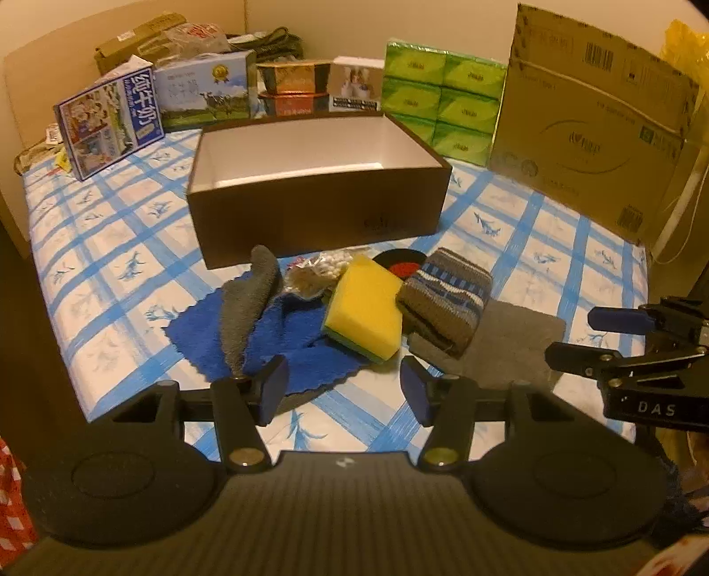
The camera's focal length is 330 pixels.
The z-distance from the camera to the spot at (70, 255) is 0.429 m.
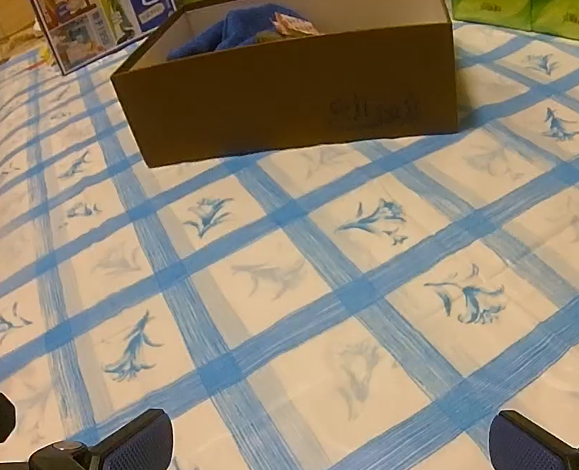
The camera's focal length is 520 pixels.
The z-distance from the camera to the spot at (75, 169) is 0.643 m.
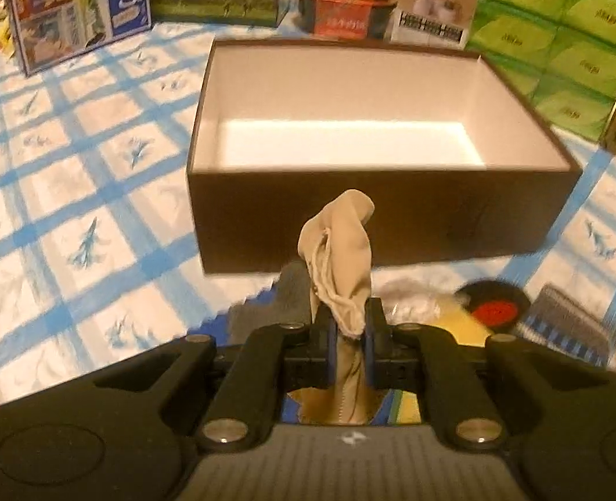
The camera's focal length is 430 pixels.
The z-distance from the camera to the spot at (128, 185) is 0.452 m.
